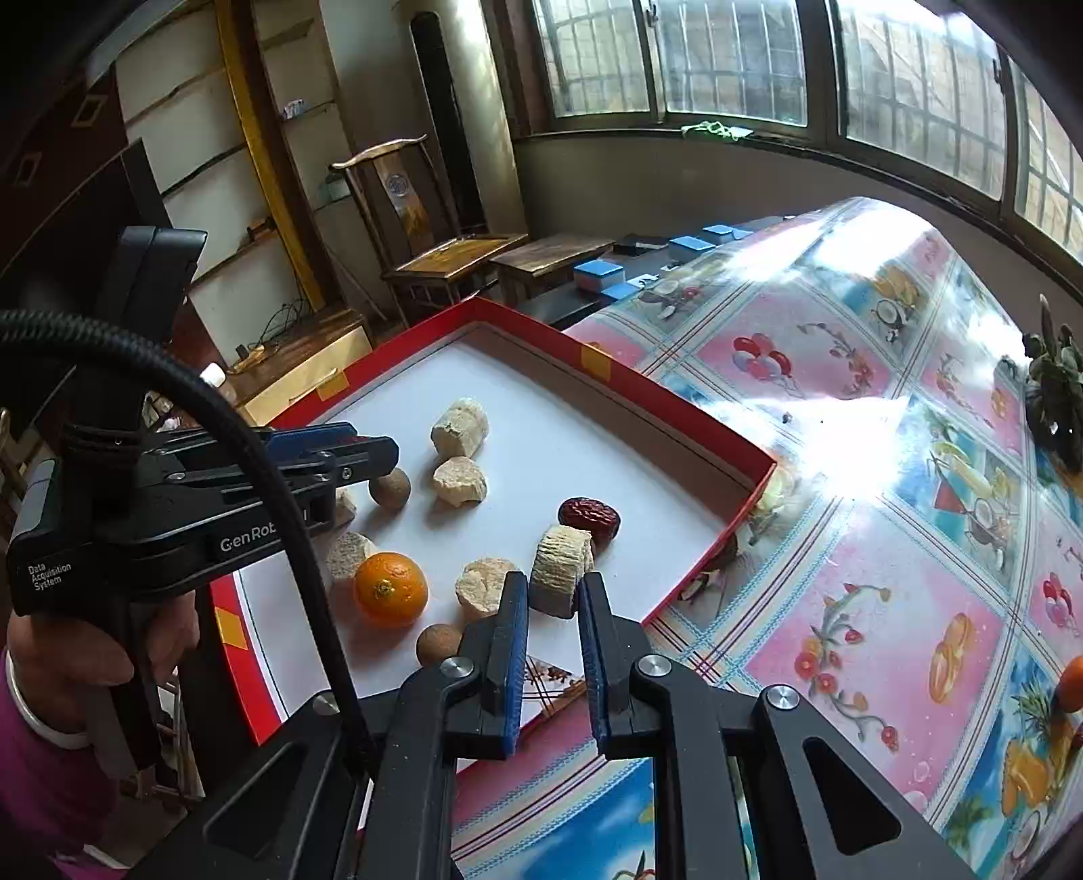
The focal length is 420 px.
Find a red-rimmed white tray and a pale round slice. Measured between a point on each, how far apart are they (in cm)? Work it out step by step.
Red-rimmed white tray: pixel (577, 423), depth ≈ 24.5 cm
Pale round slice: pixel (479, 587), depth ≈ 16.8 cm
Offset across the image ≈ 9.1 cm
Depth offset = 24.5 - 16.8 = 7.7 cm
Distance = √(offset across the image² + depth offset²) = √(9.1² + 7.7²) = 11.9 cm
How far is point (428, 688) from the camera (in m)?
0.071
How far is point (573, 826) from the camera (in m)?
0.119
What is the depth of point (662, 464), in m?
0.218
